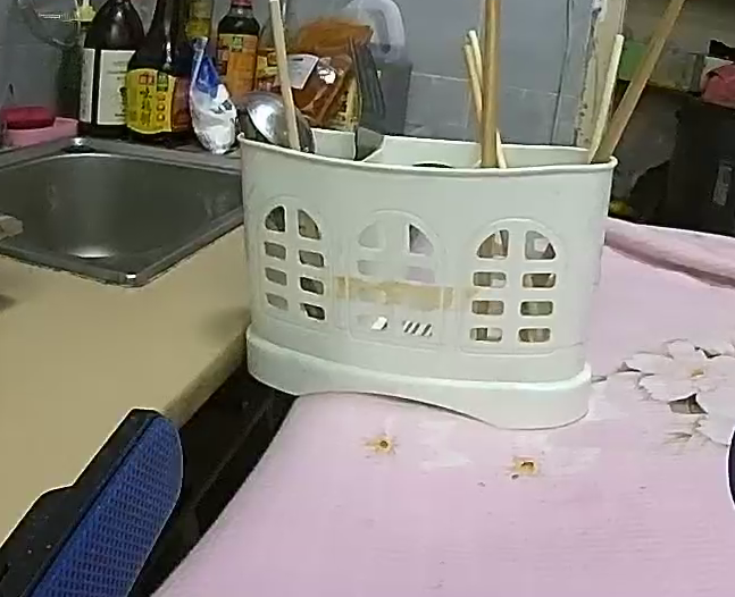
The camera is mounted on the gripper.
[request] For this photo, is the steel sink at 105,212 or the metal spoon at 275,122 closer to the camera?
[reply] metal spoon
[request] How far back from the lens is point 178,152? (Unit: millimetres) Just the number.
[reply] 825
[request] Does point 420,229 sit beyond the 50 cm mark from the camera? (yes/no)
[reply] No
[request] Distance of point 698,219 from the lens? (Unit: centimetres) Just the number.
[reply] 146.6
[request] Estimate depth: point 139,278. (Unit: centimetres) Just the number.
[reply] 43.1
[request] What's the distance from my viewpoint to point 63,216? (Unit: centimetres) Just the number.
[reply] 81.1
